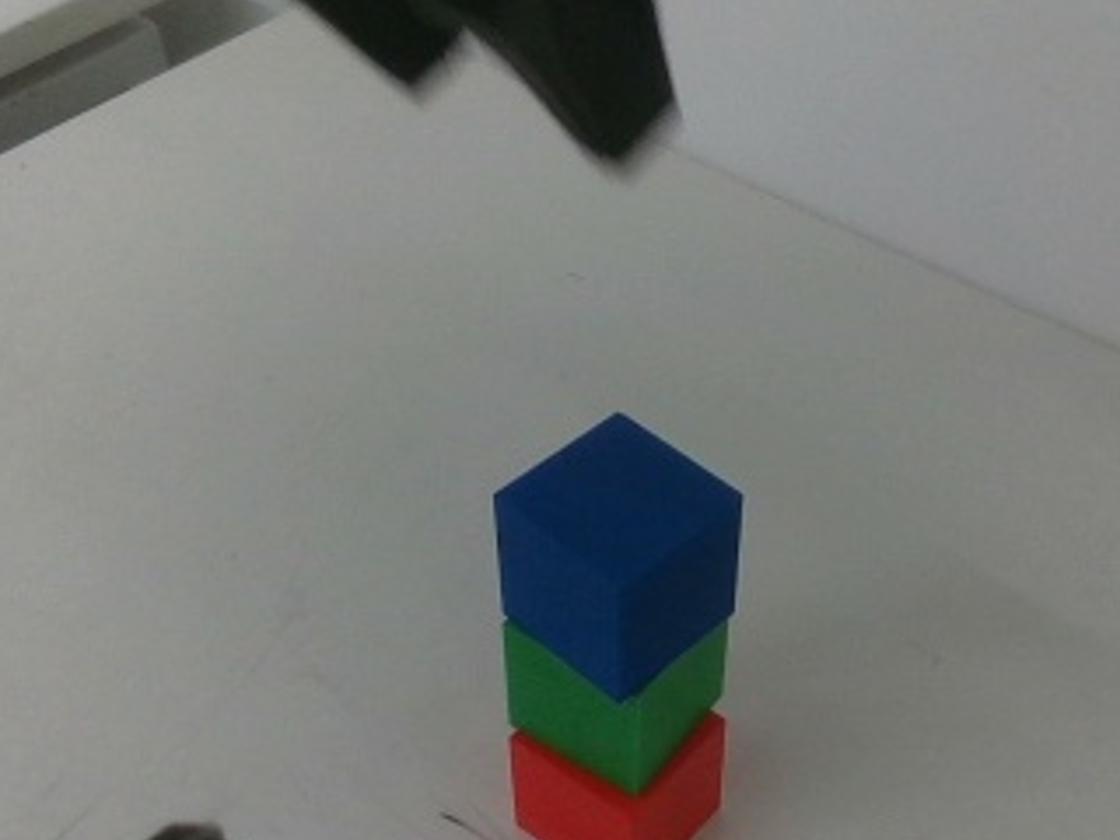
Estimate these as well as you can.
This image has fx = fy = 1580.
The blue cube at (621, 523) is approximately 0.07 meters in width.
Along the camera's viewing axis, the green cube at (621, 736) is 0.46 meters out.
